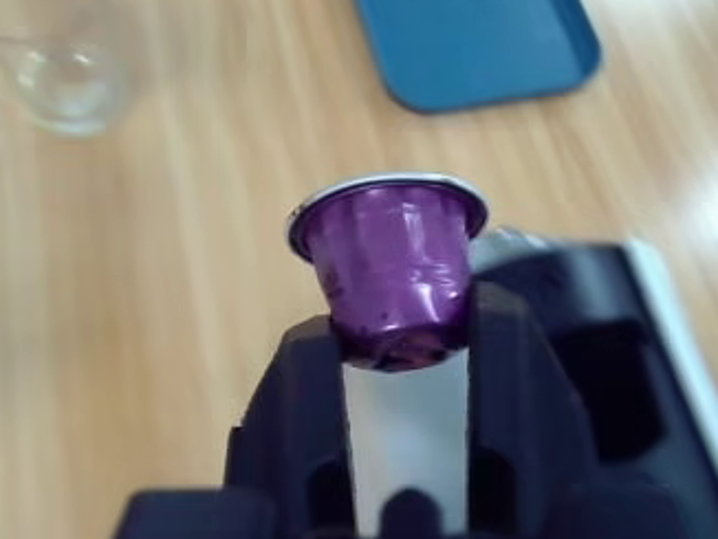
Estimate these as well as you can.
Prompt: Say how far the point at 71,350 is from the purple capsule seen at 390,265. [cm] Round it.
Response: 31 cm

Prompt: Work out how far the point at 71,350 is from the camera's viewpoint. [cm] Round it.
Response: 37 cm

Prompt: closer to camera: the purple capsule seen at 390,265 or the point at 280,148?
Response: the purple capsule seen at 390,265

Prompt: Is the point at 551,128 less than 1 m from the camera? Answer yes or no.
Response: yes

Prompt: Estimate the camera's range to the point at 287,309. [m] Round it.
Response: 0.39 m

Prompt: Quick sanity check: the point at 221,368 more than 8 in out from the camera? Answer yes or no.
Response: yes

